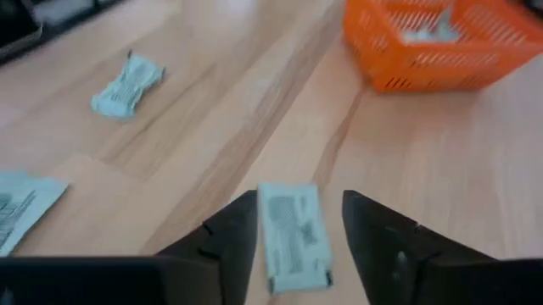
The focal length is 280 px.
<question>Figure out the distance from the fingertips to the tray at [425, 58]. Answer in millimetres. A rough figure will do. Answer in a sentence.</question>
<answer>The distance separating the tray at [425, 58] from the fingertips is 165 millimetres.</answer>
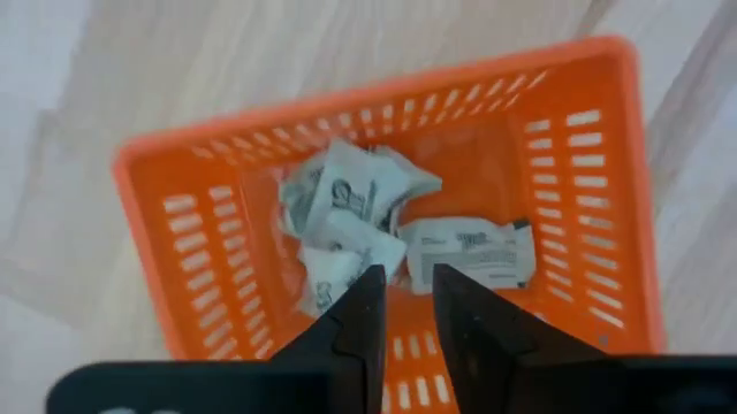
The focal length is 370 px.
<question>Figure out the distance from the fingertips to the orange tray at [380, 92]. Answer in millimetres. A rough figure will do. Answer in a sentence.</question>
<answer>The distance separating the orange tray at [380, 92] from the fingertips is 54 millimetres.</answer>
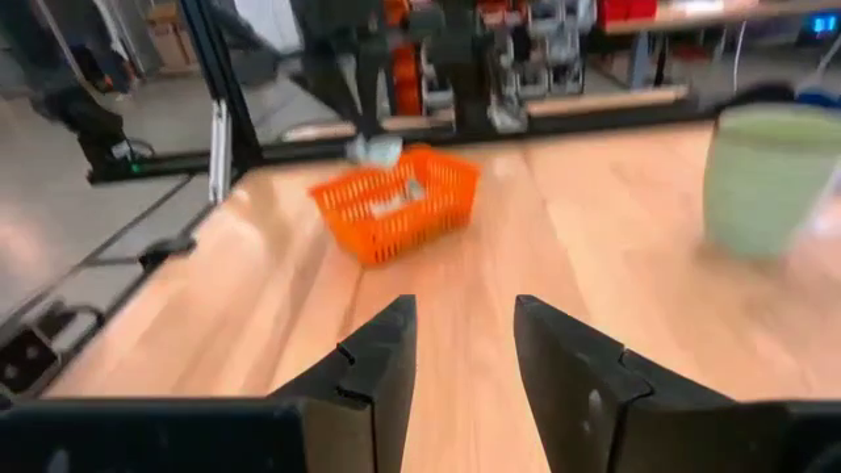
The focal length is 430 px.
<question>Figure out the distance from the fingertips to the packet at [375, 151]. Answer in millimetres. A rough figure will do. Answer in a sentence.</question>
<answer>The distance separating the packet at [375, 151] from the fingertips is 316 millimetres.</answer>
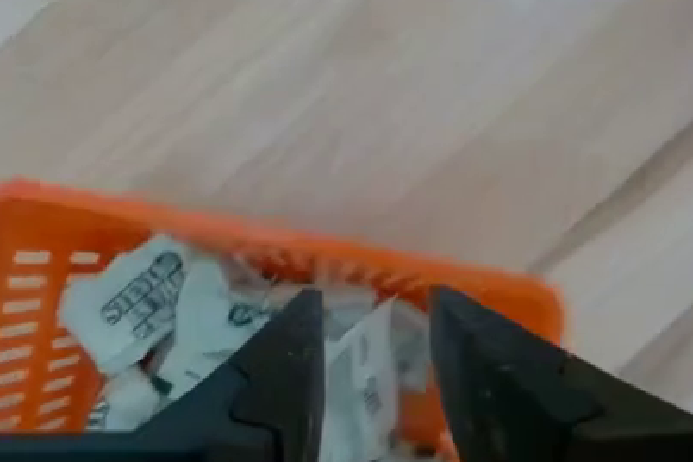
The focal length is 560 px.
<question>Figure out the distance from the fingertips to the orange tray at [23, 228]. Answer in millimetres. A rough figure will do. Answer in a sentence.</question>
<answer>The distance separating the orange tray at [23, 228] from the fingertips is 103 millimetres.</answer>
